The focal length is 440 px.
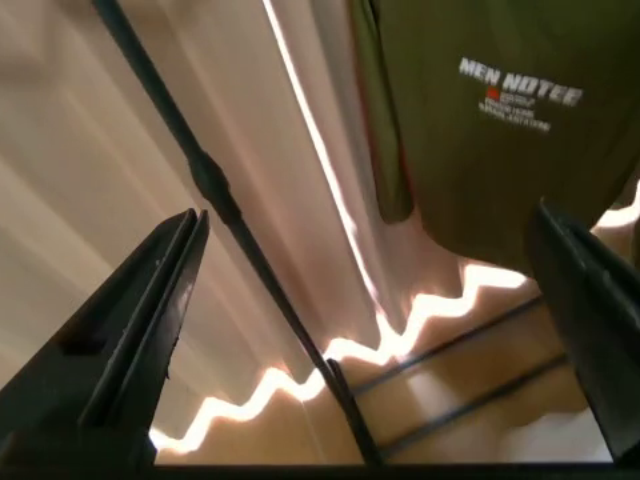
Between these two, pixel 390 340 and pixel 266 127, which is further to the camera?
pixel 390 340

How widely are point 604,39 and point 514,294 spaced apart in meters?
0.886

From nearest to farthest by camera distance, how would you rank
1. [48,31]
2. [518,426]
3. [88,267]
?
[48,31] → [88,267] → [518,426]

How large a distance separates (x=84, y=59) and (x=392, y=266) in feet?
2.178

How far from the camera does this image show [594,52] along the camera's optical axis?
1.303ft

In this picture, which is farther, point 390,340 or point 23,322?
point 390,340

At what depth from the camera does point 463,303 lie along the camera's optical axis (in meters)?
1.166

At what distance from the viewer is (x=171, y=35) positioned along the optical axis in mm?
510

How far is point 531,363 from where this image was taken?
1052 millimetres

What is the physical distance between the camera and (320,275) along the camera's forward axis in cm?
88.0

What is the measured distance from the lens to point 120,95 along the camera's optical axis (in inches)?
21.11

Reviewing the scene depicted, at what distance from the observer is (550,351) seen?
1058 millimetres

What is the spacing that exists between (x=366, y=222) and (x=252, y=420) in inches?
26.48

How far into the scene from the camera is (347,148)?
696 mm

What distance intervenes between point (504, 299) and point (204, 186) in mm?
944

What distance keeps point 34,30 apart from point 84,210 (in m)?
0.242

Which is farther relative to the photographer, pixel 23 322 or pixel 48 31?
pixel 23 322

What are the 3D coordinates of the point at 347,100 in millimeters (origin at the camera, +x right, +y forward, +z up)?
(41, 640, 206)

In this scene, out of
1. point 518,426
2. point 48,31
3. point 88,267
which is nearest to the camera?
point 48,31

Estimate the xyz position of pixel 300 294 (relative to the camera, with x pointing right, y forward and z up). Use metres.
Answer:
(-0.038, 0.907, -0.111)

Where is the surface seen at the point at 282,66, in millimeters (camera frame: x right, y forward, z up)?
(-48, 563, 225)

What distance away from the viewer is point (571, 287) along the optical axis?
12.1 cm

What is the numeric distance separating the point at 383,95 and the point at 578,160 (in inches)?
11.10
